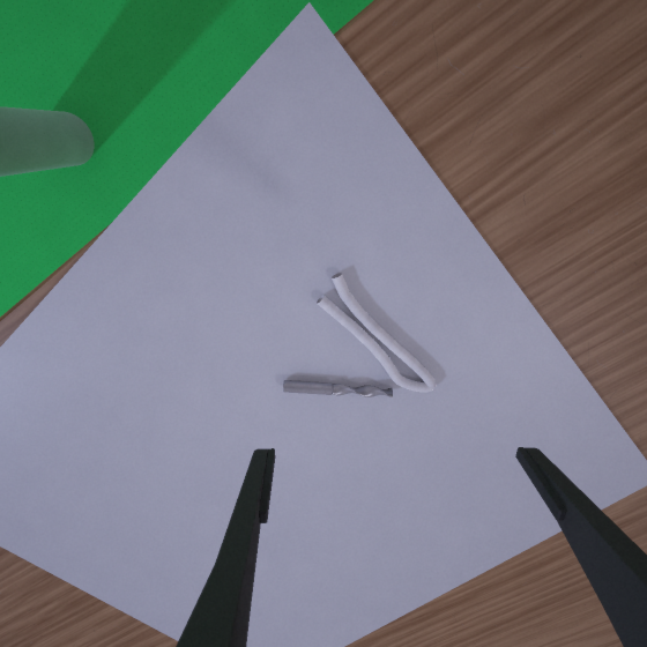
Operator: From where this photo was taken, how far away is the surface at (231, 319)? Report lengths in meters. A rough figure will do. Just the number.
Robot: 0.24
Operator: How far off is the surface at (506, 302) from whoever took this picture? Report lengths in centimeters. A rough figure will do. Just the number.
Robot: 24
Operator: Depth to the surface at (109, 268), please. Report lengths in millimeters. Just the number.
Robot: 223
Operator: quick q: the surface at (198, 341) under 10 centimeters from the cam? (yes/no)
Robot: no
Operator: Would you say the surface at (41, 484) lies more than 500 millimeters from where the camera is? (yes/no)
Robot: no
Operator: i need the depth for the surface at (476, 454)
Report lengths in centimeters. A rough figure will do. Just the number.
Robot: 28
